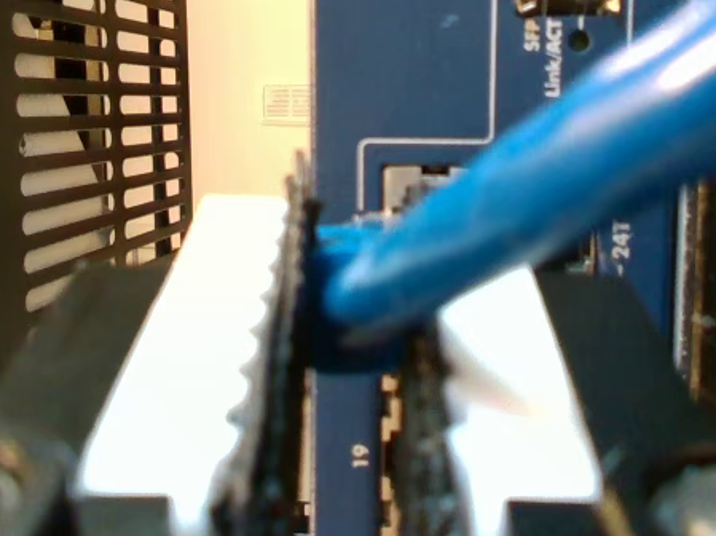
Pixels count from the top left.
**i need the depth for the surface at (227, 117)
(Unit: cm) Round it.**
Approximately 169 centimeters.

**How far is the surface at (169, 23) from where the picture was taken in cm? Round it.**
It's roughly 48 centimeters from the lens.

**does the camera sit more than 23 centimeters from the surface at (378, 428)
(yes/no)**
no

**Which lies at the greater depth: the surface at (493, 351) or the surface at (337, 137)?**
Probably the surface at (337, 137).

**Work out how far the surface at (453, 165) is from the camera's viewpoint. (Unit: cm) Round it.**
Somewhere near 11 centimeters.

